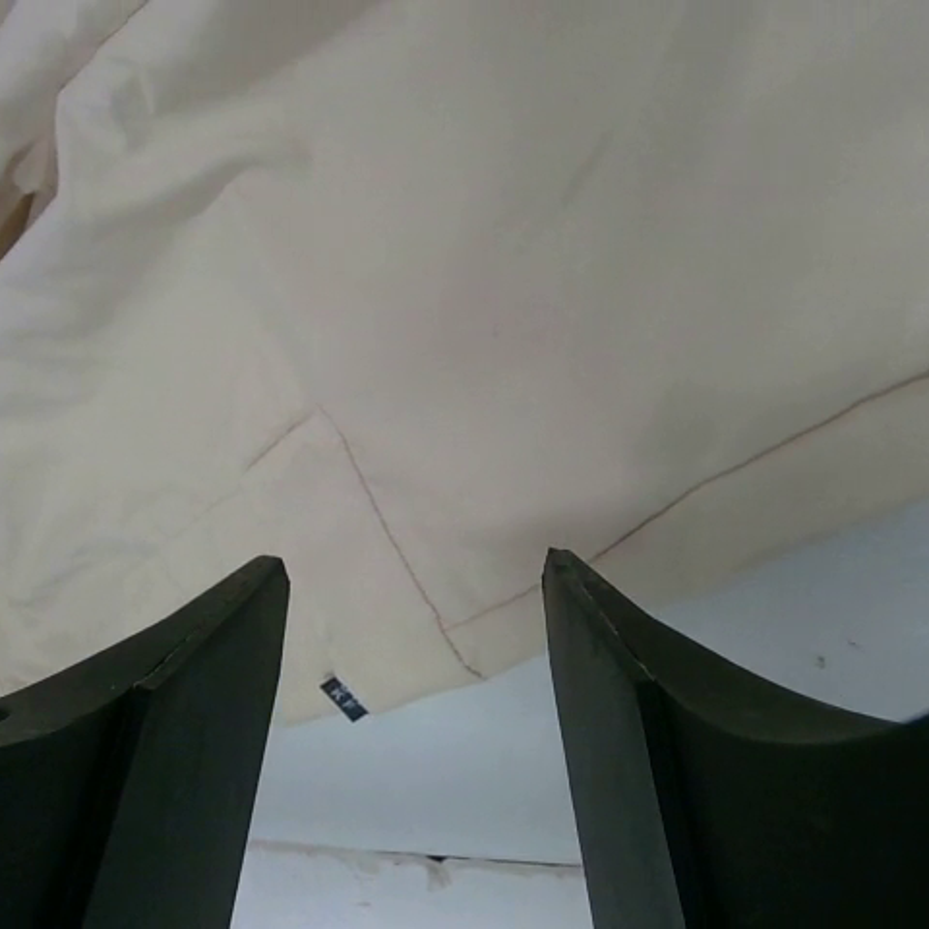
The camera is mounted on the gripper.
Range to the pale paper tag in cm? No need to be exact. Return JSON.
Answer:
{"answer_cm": null}
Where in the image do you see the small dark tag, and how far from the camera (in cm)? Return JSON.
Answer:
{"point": [341, 699], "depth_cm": 34}
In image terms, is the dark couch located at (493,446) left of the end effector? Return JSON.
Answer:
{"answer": null}
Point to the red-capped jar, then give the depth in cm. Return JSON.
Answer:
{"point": null, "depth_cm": null}
